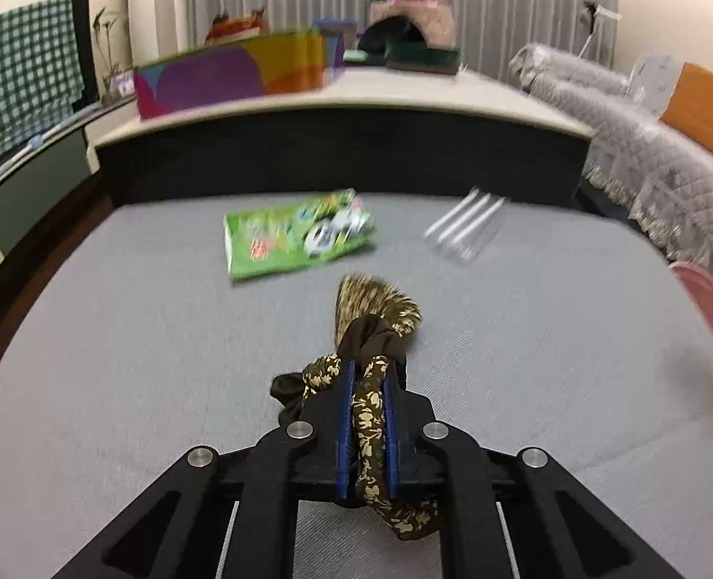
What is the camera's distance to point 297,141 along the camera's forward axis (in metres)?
0.284

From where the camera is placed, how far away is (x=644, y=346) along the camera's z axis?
17.1cm

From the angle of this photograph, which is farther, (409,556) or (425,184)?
(425,184)

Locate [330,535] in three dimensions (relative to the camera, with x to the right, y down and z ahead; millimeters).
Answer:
(-13, 109, 112)

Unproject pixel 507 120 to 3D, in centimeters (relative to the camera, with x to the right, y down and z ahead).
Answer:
(14.0, -15.9, 24.9)

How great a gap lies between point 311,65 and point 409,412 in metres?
0.331

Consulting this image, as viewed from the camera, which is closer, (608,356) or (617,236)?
(608,356)

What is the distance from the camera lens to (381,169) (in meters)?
0.298

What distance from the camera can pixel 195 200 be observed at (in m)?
0.329

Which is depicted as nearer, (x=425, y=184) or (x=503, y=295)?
(x=503, y=295)

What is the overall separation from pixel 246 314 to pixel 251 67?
0.251m

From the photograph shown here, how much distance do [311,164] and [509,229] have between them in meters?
0.201

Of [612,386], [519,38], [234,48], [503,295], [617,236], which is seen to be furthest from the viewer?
[519,38]

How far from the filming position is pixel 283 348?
18.8cm

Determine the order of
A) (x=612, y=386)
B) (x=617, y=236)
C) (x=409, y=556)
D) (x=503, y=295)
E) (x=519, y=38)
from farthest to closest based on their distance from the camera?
1. (x=519, y=38)
2. (x=617, y=236)
3. (x=503, y=295)
4. (x=612, y=386)
5. (x=409, y=556)

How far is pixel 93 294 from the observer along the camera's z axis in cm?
22.3

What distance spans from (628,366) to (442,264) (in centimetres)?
16.4

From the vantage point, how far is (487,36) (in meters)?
1.439

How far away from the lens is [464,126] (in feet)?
0.850

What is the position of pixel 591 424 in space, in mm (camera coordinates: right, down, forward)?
(135, 79, 138)

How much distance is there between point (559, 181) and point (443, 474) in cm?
33.5

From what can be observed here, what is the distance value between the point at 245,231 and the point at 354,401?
8.46 inches

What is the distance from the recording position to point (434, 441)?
2.72 inches
